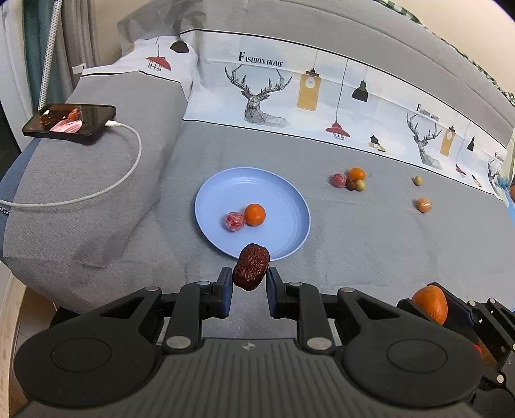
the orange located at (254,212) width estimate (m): 0.04
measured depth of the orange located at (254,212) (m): 0.40
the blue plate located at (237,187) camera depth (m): 0.45
